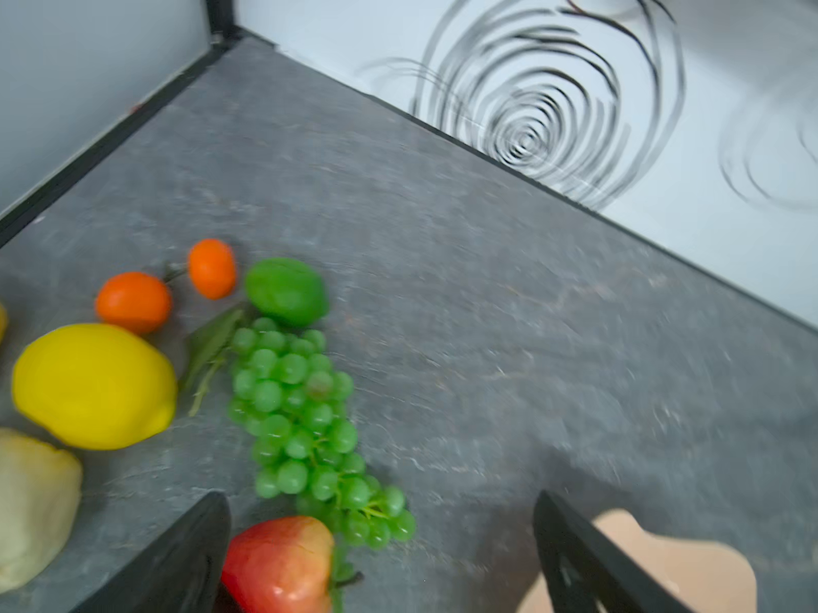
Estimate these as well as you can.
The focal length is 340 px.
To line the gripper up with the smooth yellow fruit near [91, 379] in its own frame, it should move 163 millimetres to the left and 30 millimetres down.
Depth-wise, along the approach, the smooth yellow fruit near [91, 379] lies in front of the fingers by 97 millimetres.
